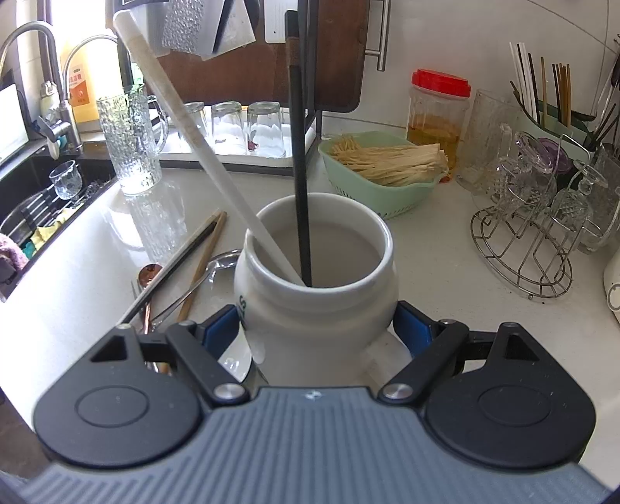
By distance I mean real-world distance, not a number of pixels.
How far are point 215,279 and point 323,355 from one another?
187 mm

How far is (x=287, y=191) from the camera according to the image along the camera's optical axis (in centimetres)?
37.9

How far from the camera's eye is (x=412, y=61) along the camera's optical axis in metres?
0.38

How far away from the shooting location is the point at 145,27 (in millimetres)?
273

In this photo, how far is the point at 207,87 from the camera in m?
0.41

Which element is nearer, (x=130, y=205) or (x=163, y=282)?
(x=163, y=282)

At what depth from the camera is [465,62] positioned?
0.36 metres

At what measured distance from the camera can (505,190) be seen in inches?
11.24

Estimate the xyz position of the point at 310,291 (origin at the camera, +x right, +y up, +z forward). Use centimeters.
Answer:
(-0.1, -1.8, 9.4)

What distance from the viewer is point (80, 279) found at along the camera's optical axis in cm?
24.5

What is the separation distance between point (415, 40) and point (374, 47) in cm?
8.0

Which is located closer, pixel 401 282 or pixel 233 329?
pixel 233 329

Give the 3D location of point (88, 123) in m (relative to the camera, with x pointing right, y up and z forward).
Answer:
(-0.661, 0.336, 0.591)

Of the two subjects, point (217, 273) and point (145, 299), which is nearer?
point (145, 299)

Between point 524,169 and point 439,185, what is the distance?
16.1 cm

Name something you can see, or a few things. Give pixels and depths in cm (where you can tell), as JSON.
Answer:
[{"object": "white ceramic jar", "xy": [318, 310], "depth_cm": 9.7}, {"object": "long white utensil", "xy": [186, 128]}, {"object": "sink", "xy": [39, 202]}, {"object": "tray", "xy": [233, 155], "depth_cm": 41.1}, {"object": "wire rack", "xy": [523, 248]}, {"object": "red-lidded jar", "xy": [438, 113], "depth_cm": 35.5}]

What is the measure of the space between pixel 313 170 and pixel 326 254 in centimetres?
29.6

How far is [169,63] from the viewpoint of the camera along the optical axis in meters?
0.39
